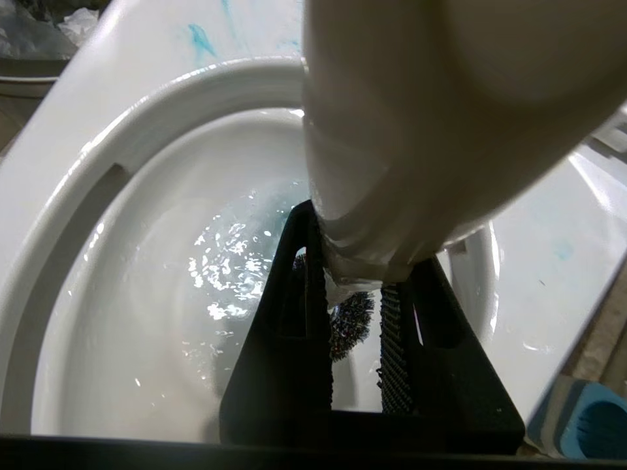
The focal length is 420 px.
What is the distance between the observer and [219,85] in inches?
11.55

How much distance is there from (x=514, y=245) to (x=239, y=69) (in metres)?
0.22

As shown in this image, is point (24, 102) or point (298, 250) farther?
point (24, 102)

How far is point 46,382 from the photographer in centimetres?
29.0

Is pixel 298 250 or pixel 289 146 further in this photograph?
pixel 289 146

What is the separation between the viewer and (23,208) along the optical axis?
0.26m

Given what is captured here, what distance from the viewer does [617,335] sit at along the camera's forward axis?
0.66m

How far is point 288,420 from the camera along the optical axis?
0.224 feet

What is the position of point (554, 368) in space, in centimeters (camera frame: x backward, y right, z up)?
(-27.8, 15.8, -8.8)

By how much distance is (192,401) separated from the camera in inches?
14.58

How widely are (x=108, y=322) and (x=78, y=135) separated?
0.510ft

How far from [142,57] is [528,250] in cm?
28.9

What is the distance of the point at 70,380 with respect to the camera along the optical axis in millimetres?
308

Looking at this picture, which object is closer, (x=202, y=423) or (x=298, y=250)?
(x=298, y=250)

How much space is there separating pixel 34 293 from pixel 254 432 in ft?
0.87

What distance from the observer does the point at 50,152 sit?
0.859ft

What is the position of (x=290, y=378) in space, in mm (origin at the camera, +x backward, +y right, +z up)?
(-75, -4, -25)
